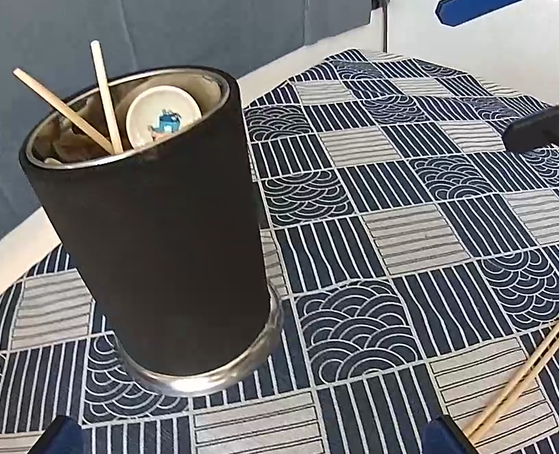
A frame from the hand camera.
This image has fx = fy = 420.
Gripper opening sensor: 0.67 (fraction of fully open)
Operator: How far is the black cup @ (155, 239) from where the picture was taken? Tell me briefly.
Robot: Its depth is about 17.0 cm.
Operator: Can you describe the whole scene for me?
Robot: A black container with metallic trim is seen above a navy and beige cloth patterned with squares of stripes and waves. Inside it are two thin wooden sticks and a small pale round item with a blue design. More thin wooden sticks are at the lower right, and parts of dark and blue objects show at the edges of the view.
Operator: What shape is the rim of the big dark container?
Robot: Round
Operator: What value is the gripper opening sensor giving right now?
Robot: The gripper opening sensor reads 0.67 of fully open.
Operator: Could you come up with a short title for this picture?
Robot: Container on a patchwork-patterned cloth
